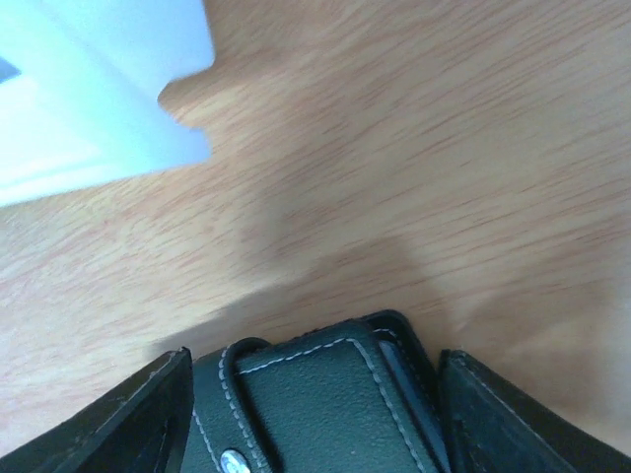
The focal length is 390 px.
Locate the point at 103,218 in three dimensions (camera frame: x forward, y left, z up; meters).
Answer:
(0.139, 0.076, 0.006)

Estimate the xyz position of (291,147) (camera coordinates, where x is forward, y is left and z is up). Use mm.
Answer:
(100, 5, 22)

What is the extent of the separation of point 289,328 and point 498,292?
0.191 ft

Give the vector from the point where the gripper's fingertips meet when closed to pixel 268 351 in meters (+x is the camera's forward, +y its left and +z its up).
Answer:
(0.004, 0.012, 0.004)

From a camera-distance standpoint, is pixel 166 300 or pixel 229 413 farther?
pixel 166 300

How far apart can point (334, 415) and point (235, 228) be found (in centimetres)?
5.7

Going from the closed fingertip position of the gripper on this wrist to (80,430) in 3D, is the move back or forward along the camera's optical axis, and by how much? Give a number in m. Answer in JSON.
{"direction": "back", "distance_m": 0.037}

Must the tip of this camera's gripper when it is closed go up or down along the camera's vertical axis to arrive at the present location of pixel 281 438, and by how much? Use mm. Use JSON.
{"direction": "down", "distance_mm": 18}

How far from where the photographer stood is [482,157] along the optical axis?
81 mm

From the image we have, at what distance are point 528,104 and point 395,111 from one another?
0.026 meters

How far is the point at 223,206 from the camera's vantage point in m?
0.114

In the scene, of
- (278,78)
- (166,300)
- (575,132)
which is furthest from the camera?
(166,300)

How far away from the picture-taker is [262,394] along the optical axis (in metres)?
0.099

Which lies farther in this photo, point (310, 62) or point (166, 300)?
point (166, 300)

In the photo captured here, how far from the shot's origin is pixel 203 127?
110 millimetres

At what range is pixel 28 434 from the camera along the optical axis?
8.54 inches

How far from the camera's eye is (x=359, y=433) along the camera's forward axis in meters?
0.088

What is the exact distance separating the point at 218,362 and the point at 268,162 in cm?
5.5

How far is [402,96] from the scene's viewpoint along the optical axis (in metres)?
0.085

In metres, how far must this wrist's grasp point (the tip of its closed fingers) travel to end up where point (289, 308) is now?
0.023

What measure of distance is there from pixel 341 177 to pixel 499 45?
1.68 inches

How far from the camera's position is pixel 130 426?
0.223ft

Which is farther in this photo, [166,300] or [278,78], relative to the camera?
[166,300]

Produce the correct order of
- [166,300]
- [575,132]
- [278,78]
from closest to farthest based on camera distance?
1. [575,132]
2. [278,78]
3. [166,300]

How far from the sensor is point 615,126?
70mm

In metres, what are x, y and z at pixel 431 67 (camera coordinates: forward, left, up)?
(0.081, -0.025, 0.035)

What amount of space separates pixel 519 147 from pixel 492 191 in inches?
0.40
